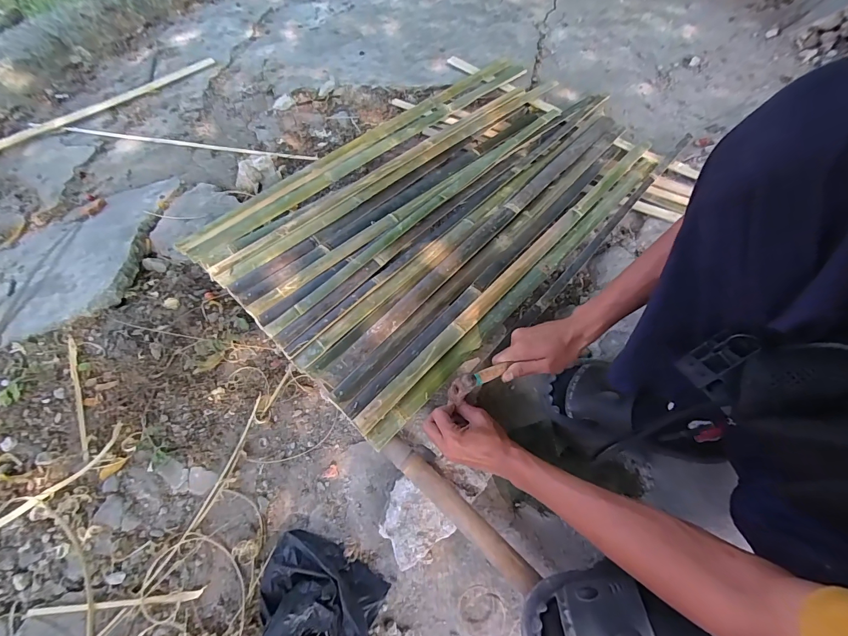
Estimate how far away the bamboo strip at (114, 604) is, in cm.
49.7
